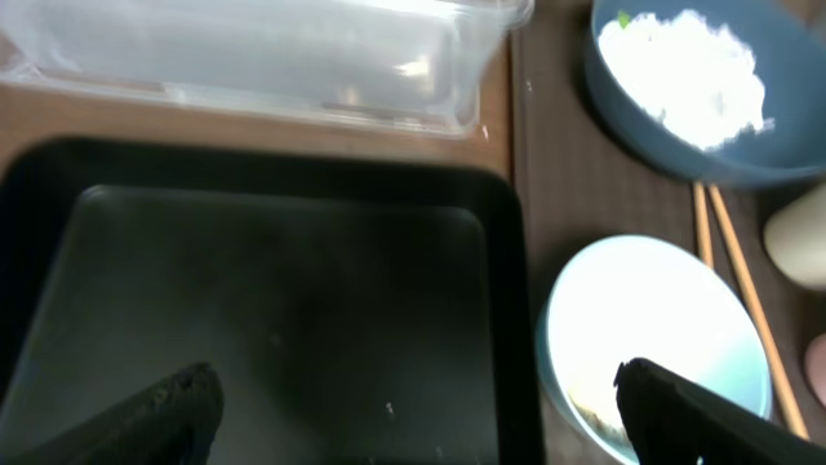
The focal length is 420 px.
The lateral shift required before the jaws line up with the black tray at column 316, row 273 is 58 millimetres left.
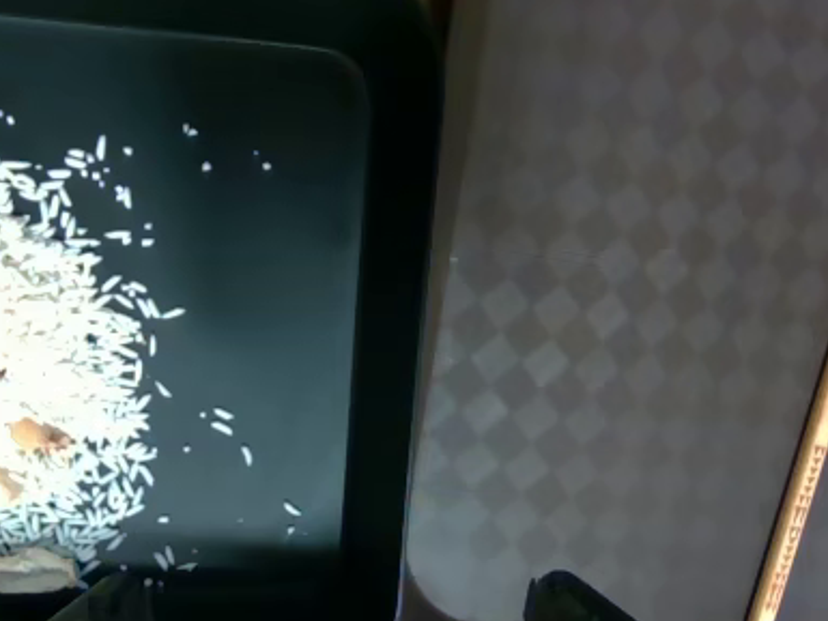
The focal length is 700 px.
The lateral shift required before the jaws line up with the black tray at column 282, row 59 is 14 millimetres left.
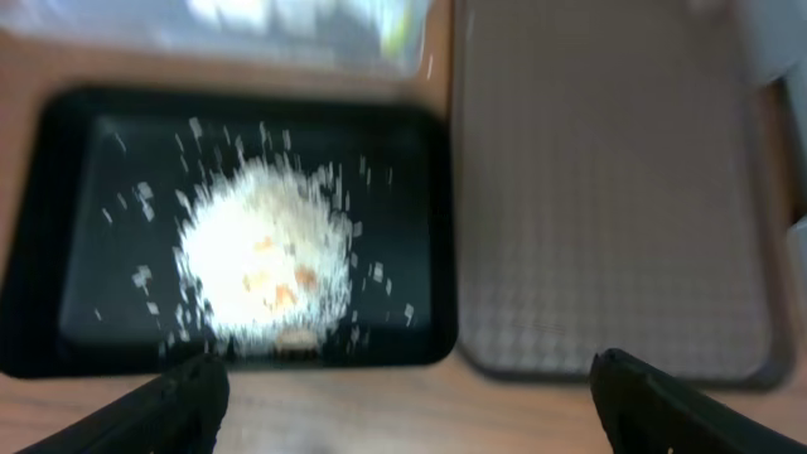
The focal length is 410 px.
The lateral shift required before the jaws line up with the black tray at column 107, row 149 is 218 millimetres left.
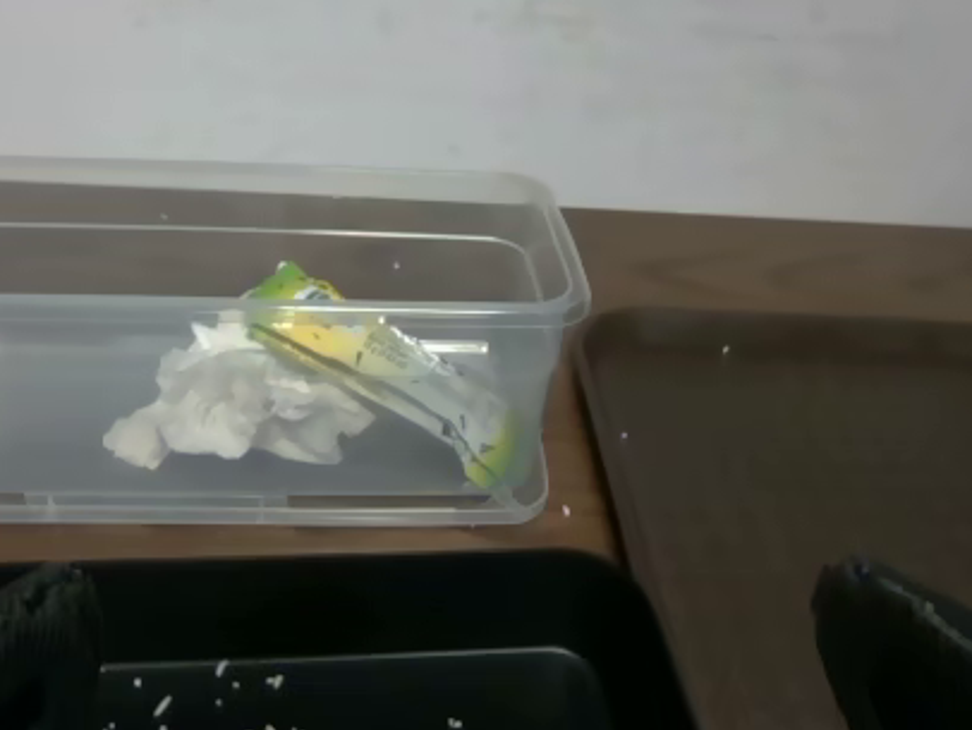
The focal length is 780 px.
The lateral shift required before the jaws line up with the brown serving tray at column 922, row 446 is 234 millimetres right.
